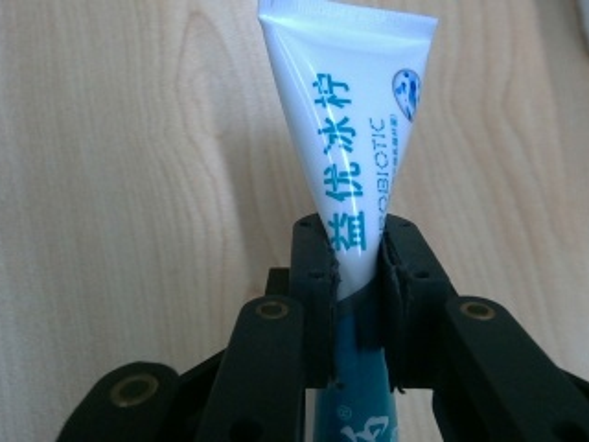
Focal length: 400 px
What distance is there between the white tube located at (352,118) and the spot at pixel (24,48)?
Answer: About 114 mm, straight-line.
Tell me the distance from the viewpoint to the spot at pixel (59,87).
Answer: The depth is 133 mm.
Find the depth of the white tube located at (352,118).
Answer: Approximately 85 mm.
Which one's further back, the spot at pixel (352,46) or the spot at pixel (24,48)?
Answer: The spot at pixel (24,48) is deeper.
Next, the distance between the spot at pixel (115,197) and the spot at pixel (59,87).
Answer: About 40 mm.
How far off is the spot at pixel (256,286) from the spot at pixel (288,227)?
Answer: Around 24 mm, point to point.
